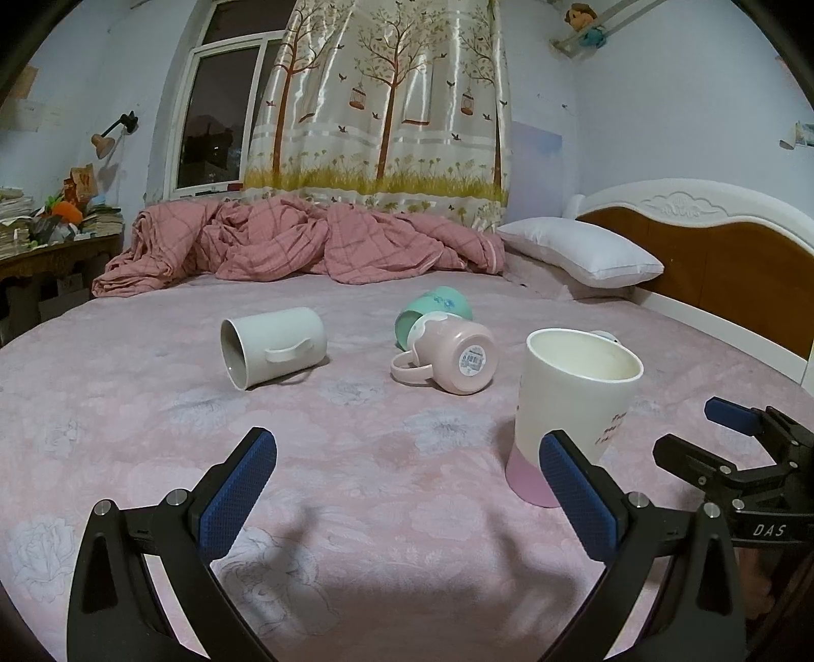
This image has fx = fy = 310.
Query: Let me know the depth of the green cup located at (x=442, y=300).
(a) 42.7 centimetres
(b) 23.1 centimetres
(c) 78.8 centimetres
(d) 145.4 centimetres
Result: (a)
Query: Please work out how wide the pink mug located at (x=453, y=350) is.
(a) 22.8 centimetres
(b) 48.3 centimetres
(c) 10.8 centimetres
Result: (c)
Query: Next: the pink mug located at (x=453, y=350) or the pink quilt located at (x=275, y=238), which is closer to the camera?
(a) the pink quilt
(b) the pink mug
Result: (b)
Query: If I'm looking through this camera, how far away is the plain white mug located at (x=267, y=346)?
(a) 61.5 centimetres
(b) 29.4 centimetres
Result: (b)
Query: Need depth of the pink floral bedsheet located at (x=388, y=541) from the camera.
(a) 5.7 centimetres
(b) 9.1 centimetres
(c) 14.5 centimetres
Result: (c)
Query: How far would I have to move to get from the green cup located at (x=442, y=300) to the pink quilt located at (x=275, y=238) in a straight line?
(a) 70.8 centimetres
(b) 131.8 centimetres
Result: (a)
